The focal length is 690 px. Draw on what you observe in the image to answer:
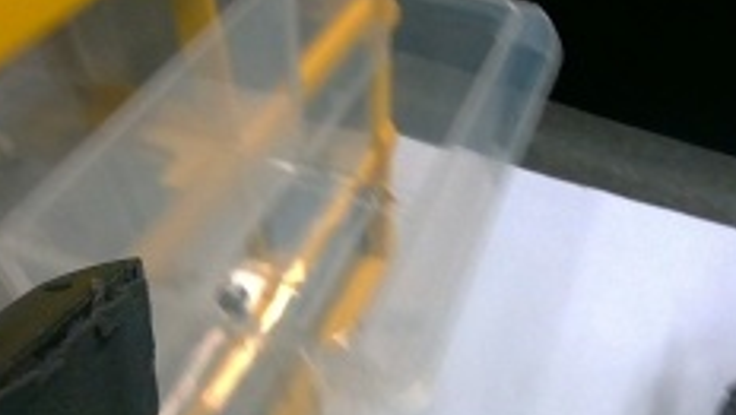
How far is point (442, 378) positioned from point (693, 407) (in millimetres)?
160

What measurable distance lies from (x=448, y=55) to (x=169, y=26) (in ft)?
0.306

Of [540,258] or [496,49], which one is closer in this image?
[496,49]

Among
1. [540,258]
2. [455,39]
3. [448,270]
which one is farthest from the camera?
[540,258]

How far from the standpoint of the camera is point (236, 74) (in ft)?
0.622

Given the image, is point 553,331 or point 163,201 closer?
point 163,201

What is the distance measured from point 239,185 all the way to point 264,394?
9.4cm

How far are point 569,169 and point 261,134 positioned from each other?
47.95 inches

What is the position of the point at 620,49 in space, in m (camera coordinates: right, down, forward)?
(0.478, -0.300, 1.294)

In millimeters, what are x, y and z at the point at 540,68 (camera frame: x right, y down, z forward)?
(44, -35, 174)

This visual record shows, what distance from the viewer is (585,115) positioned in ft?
4.746

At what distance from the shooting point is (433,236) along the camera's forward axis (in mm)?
125

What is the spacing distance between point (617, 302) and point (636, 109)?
100.3cm

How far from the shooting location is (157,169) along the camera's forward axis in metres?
0.168

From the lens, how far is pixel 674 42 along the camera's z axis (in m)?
1.239

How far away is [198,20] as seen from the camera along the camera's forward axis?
0.222 m

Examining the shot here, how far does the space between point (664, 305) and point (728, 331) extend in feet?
0.148

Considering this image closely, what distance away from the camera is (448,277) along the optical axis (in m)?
0.127

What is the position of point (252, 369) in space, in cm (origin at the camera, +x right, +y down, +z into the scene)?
(-2.0, 2.9, 12.2)

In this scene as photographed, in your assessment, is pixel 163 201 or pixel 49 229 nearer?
pixel 49 229

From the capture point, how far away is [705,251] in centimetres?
50.3

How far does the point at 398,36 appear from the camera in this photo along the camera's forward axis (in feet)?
0.670

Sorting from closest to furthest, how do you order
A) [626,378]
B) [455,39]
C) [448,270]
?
[448,270]
[455,39]
[626,378]
